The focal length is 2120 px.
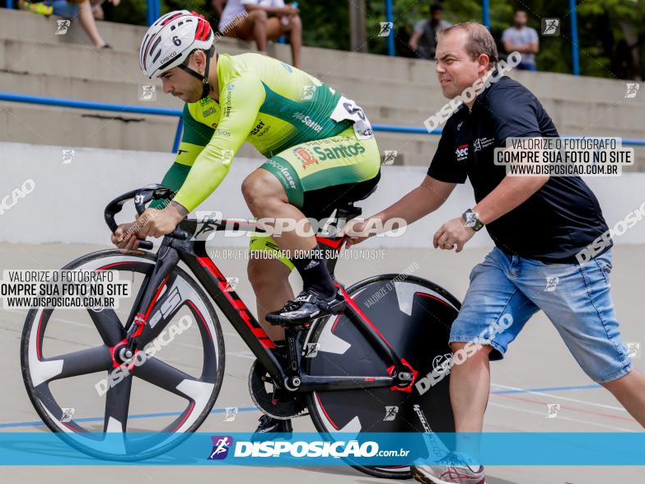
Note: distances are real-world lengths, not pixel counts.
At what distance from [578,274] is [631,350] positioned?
601 centimetres

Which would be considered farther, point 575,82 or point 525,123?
point 575,82

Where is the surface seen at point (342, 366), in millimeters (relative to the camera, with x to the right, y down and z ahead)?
(81, 510, 8680)

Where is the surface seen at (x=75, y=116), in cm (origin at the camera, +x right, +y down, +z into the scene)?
(-248, -126, 2123)

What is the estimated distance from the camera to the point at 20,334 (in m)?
12.7

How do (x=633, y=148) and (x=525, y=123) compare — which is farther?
(x=633, y=148)

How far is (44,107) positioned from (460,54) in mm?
13888

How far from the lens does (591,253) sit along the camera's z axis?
7.82m

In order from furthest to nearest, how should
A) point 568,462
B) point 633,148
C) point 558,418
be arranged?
point 633,148 > point 558,418 > point 568,462

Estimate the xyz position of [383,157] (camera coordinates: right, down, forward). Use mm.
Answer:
(730, -1016, 25381)

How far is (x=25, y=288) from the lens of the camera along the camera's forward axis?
27.8 feet

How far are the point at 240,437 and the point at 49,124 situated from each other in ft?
39.6

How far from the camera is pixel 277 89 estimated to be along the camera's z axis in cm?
840

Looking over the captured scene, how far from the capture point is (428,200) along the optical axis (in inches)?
342

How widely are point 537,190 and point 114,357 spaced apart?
5.63 feet

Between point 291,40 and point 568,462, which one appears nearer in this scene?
point 568,462

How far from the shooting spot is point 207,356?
8.48 meters

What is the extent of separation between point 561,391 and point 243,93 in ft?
17.0

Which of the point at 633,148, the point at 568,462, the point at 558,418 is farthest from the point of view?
the point at 633,148

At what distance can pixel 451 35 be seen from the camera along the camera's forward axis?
784 cm

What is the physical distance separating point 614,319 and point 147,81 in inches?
646

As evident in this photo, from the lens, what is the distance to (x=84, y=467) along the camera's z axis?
309 inches

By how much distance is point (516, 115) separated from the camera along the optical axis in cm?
760
